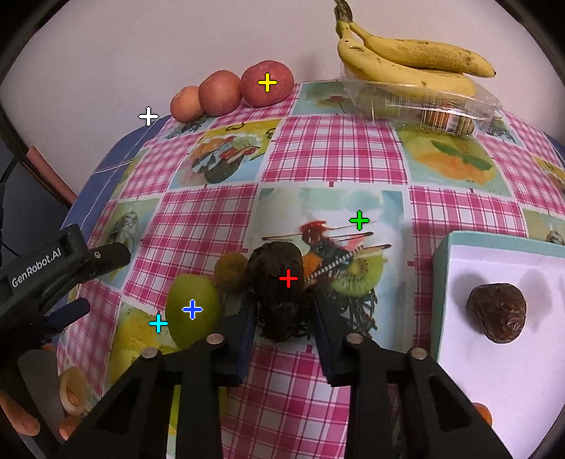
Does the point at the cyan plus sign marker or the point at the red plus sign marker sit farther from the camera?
the point at the cyan plus sign marker
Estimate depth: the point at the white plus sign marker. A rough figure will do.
39 cm
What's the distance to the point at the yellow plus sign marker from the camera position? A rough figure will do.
22 cm
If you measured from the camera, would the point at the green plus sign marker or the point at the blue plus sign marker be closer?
the point at the blue plus sign marker
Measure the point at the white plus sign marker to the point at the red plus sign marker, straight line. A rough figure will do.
54 cm
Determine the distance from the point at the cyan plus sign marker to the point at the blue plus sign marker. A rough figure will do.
6 cm
